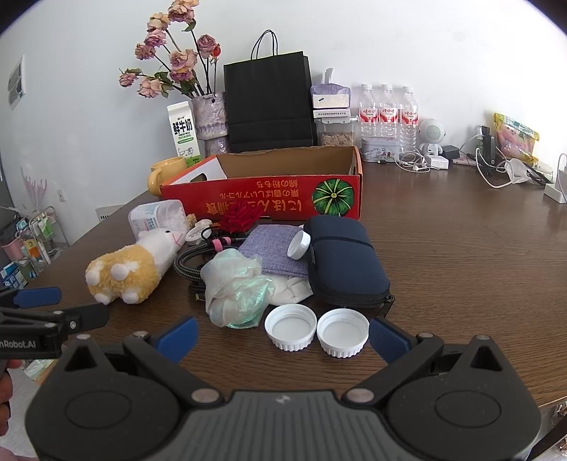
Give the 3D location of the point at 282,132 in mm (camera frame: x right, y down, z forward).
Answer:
(-6, -355, 698)

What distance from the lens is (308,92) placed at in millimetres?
616

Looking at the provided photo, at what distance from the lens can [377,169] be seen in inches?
23.43

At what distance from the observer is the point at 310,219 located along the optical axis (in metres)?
0.300

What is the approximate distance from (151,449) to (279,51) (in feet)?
2.998

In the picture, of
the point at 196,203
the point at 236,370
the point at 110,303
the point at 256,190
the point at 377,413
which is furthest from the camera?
the point at 196,203

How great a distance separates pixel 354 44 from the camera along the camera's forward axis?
0.585 meters

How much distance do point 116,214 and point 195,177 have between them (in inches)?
9.68

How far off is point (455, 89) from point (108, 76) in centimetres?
135.8

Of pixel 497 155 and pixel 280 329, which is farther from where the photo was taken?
pixel 497 155

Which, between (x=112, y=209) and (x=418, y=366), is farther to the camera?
(x=112, y=209)

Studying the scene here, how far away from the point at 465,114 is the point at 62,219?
2265 millimetres

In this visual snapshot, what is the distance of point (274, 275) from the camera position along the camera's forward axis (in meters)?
0.262

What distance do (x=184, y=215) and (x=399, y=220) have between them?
320 millimetres

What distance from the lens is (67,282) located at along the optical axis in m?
0.320

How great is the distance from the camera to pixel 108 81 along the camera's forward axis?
0.781m

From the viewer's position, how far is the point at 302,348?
200 millimetres

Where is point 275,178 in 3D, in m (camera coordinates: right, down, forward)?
(-0.013, -0.107, 0.355)

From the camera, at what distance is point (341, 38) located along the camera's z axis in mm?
583

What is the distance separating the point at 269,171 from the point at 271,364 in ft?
1.566

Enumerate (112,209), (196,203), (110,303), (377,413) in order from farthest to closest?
(112,209) > (196,203) > (110,303) > (377,413)

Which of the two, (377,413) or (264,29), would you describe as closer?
(377,413)

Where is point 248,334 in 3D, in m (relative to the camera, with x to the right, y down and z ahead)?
(-0.031, 0.068, 0.220)
